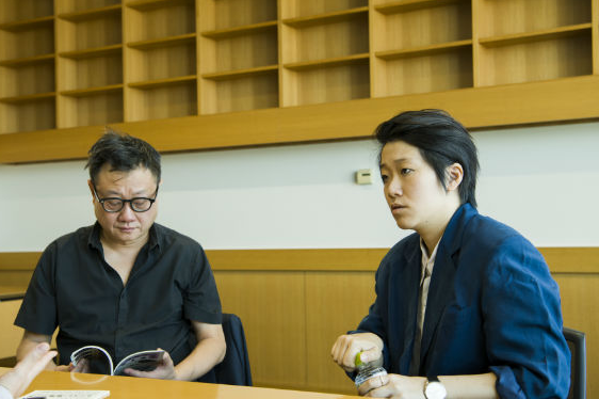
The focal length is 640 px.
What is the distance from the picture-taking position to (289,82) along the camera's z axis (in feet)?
14.1

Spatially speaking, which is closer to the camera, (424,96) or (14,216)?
(424,96)

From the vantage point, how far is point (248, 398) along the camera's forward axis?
1.39m

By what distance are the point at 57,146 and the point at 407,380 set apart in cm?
413

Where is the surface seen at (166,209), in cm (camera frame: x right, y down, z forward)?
(-100, 8, 478)

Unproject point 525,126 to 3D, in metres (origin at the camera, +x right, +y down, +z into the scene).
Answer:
(1.33, -0.43, 3.77)

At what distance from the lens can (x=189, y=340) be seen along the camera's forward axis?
2.17 metres

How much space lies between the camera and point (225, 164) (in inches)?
181

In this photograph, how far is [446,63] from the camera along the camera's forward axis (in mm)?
4064

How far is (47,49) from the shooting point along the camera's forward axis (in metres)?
5.32

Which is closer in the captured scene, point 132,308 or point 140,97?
point 132,308

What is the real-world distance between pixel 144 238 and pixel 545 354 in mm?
1370

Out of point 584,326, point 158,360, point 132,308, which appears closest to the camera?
point 158,360

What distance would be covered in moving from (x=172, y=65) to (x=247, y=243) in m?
1.51

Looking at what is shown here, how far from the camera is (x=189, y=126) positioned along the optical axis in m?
4.48

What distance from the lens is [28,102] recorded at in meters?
5.35

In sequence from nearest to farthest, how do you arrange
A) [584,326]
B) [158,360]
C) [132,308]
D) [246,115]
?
[158,360] → [132,308] → [584,326] → [246,115]

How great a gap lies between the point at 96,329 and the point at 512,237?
134cm

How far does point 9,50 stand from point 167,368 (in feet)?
14.7

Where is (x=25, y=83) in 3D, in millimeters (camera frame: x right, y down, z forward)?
(-2337, -985, 5381)

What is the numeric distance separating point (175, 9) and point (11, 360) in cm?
293

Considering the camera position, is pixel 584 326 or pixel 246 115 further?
pixel 246 115

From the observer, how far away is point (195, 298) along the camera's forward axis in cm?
216
